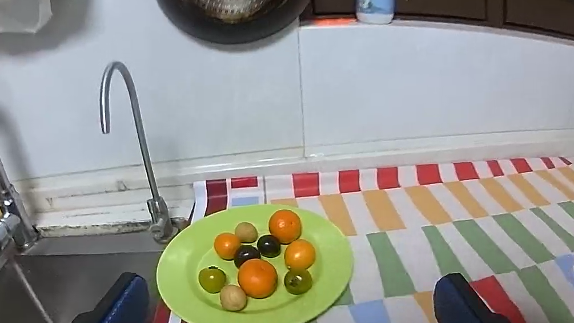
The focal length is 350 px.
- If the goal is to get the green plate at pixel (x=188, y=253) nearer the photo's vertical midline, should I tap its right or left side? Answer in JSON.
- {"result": "left"}
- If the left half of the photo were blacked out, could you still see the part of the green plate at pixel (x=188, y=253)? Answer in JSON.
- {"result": "no"}
